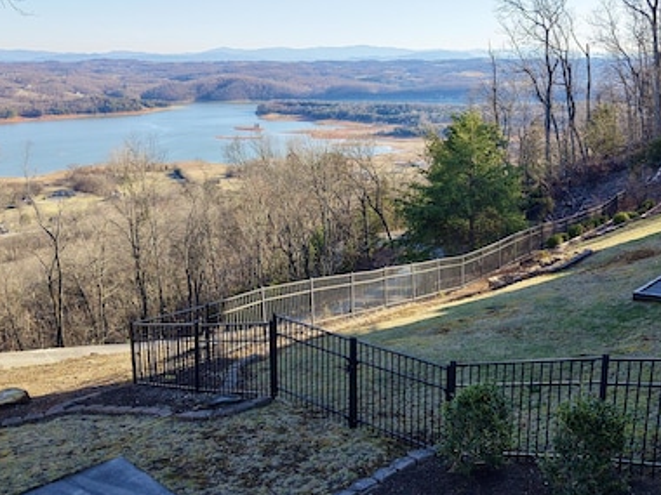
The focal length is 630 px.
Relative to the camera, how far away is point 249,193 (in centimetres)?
4180

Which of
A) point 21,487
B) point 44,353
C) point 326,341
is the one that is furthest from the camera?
point 44,353

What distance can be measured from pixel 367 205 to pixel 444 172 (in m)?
14.9

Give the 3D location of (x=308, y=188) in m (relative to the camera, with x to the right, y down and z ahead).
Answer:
(-1.37, -3.90, 41.88)

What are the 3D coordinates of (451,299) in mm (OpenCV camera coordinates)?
(3730, 1598, 19262)

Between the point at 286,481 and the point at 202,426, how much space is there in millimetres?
2088

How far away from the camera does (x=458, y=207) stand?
88.5ft

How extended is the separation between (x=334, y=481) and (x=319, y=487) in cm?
17

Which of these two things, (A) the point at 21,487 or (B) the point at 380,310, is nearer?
(A) the point at 21,487

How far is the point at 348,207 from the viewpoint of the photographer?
139 ft

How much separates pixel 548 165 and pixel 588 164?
9.22 feet

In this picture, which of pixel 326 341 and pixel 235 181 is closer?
pixel 326 341

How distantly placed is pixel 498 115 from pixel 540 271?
30434 mm

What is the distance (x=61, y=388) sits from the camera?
476 inches

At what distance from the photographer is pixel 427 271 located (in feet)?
64.1

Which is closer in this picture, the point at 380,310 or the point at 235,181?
the point at 380,310

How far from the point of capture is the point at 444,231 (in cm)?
2800

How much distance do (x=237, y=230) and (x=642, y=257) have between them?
2923cm

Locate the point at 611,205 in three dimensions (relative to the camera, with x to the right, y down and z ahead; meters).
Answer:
(13.10, -1.95, 28.77)

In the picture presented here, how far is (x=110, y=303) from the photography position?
132ft

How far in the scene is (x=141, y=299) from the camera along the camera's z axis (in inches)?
1479

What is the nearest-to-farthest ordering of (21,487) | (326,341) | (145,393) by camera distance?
(21,487) → (145,393) → (326,341)

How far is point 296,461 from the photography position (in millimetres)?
6878
